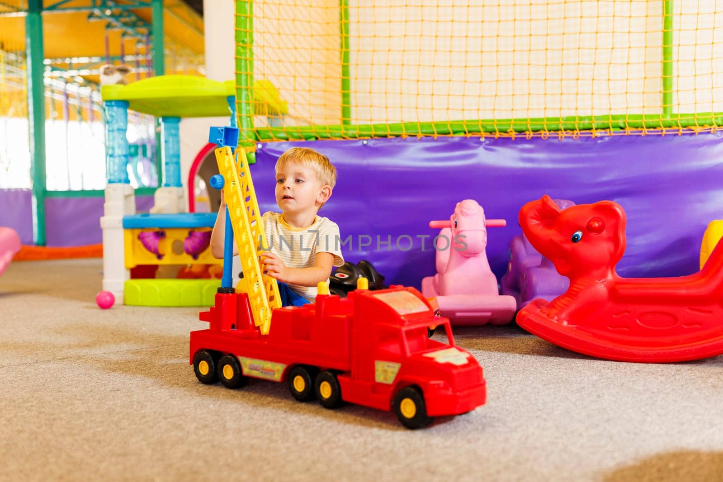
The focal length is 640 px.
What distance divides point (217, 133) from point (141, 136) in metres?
6.63

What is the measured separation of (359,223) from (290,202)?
105cm

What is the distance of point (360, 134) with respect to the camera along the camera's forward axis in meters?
2.72

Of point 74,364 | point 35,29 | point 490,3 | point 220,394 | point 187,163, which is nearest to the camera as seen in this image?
point 220,394

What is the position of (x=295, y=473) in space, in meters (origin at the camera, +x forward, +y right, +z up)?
(0.99, -0.10, -0.36)

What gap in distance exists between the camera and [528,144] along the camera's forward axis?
2646 mm

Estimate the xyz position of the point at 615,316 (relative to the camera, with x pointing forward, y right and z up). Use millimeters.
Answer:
(1899, 758, -226)

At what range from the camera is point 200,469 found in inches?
39.7

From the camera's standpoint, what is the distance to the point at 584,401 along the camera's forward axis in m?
1.37

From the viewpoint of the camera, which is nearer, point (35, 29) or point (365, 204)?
point (365, 204)

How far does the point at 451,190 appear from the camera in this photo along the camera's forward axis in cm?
268

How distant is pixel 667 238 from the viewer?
256 cm

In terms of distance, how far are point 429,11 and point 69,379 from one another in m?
2.98

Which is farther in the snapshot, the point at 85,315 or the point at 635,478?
the point at 85,315

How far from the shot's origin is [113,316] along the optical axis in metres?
2.68

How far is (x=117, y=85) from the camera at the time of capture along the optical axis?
313 centimetres

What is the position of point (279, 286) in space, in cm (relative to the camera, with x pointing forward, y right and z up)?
(174, -22, -12)

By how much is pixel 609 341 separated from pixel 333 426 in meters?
0.98

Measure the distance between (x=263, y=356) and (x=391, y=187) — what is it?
4.48 ft

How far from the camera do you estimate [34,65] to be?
650cm

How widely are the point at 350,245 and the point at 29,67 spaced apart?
211 inches

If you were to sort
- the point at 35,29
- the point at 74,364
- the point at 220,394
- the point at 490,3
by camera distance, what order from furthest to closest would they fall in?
the point at 35,29 → the point at 490,3 → the point at 74,364 → the point at 220,394
